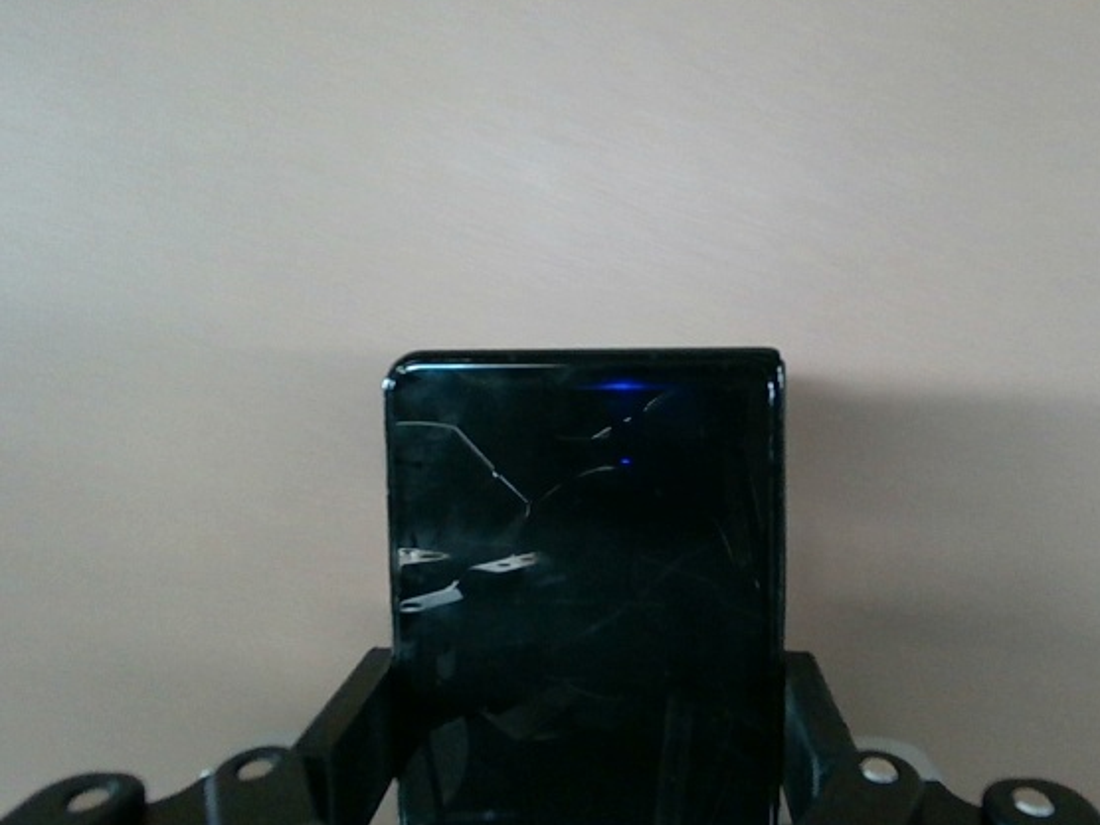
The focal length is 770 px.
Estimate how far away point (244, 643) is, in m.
0.22
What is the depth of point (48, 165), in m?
0.21
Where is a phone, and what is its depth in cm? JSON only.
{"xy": [586, 499], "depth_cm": 13.1}
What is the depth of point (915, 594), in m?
0.20
